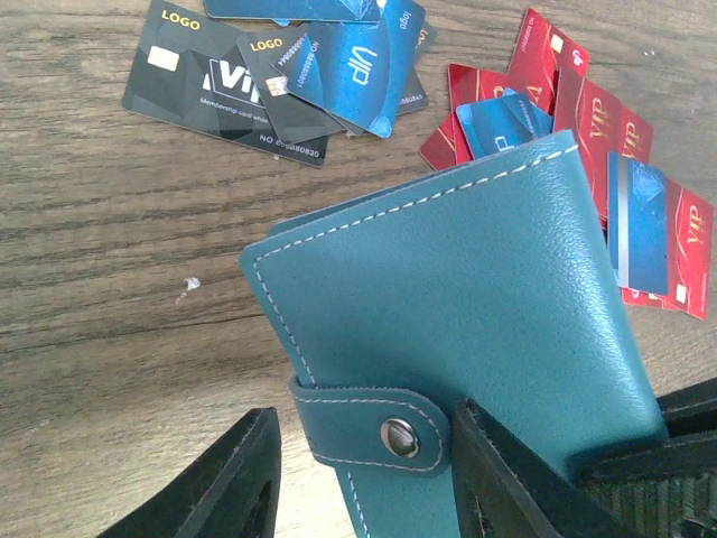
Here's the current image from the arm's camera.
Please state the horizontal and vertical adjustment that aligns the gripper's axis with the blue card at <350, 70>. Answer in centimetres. 0.7 centimetres to the left and 7.2 centimetres up
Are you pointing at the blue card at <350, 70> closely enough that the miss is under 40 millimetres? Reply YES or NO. NO
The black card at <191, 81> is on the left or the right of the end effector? left
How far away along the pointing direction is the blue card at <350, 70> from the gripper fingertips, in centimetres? about 16.3 centimetres
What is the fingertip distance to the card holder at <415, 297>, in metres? about 0.034 metres
